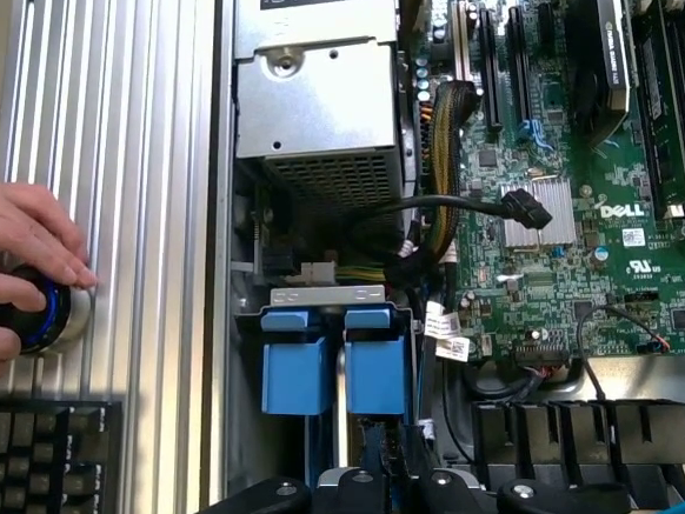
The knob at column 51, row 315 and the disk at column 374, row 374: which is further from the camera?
the knob

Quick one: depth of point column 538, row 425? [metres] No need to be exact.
0.21 m

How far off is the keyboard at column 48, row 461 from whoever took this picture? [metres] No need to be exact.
0.31 m

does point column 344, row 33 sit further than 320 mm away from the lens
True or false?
false

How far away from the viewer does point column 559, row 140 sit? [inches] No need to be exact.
12 in

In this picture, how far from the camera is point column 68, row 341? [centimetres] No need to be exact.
36 cm

